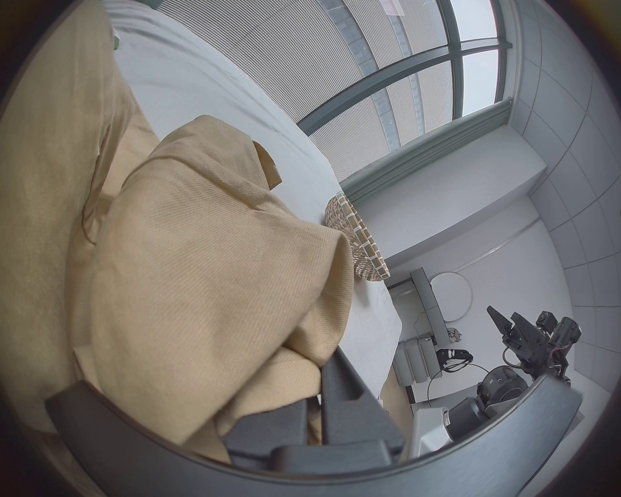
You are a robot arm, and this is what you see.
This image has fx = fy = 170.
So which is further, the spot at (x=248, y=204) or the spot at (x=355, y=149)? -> the spot at (x=355, y=149)
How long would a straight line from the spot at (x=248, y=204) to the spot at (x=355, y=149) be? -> 5.4 ft
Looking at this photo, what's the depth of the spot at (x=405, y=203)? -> 5.4 ft
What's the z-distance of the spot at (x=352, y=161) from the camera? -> 5.0 ft
